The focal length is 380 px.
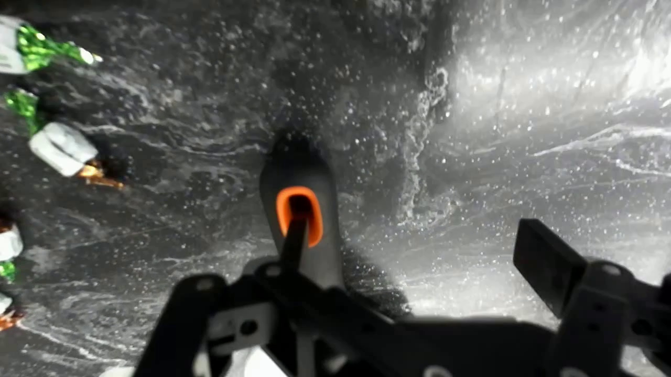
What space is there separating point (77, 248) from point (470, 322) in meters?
0.23

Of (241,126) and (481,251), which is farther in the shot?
(481,251)

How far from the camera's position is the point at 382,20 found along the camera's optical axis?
0.499ft

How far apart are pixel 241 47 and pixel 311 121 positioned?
0.144 ft

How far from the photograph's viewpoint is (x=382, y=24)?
6.03 inches

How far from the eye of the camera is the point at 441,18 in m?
0.15

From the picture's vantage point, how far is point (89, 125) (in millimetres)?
173

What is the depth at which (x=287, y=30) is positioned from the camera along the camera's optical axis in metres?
0.15

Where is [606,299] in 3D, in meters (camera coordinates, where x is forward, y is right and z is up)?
(0.094, 0.065, -0.027)

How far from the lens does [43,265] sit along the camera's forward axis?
0.23 m

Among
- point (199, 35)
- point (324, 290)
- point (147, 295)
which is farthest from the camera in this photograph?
point (147, 295)

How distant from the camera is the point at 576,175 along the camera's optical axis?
0.21 meters

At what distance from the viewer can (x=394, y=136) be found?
188 mm

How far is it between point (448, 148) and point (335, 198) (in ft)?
0.21

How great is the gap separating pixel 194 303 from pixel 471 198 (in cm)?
16.8

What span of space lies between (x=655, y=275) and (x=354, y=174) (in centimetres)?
25.6

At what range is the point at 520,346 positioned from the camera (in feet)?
0.29

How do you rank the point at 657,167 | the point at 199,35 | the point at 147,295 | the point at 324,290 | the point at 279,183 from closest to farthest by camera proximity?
the point at 324,290
the point at 199,35
the point at 279,183
the point at 657,167
the point at 147,295

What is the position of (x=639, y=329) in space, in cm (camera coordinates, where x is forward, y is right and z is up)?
(11.4, 8.9, -4.2)

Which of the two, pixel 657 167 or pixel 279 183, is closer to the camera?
pixel 279 183

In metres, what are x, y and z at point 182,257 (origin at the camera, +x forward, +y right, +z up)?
(0.236, -0.095, -0.042)

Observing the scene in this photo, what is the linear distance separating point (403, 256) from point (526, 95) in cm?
12.1
